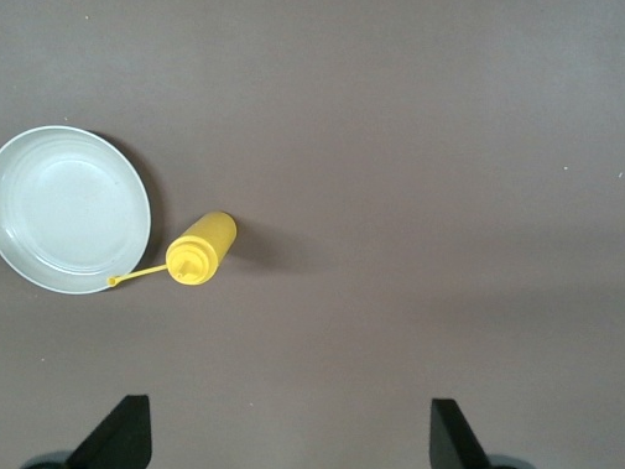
* **the point at (543, 354) camera depth:** 0.59 metres
* **distance from camera to the point at (443, 4):** 0.51 metres
* **nearer of the point at (302, 454) and the point at (538, 104):** the point at (538, 104)
* **the point at (600, 189) depth (from camera):** 0.55 metres
* **range to the point at (343, 317):** 0.60 metres
* **3D dist the point at (343, 317) to the point at (302, 454):** 0.21 metres
